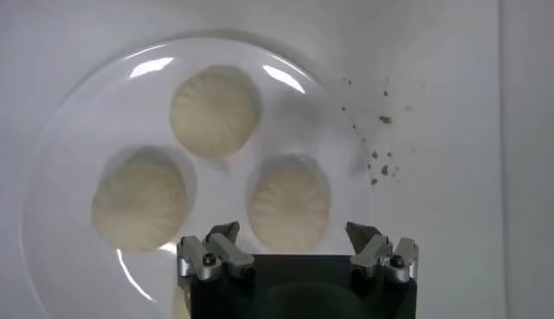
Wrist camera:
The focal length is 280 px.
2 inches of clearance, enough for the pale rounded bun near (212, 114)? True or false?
false
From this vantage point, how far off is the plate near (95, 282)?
roughly 26.0 centimeters
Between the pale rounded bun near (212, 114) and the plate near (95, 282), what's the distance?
roughly 18.9 centimeters
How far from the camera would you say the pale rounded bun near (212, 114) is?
roughly 26.0 centimeters
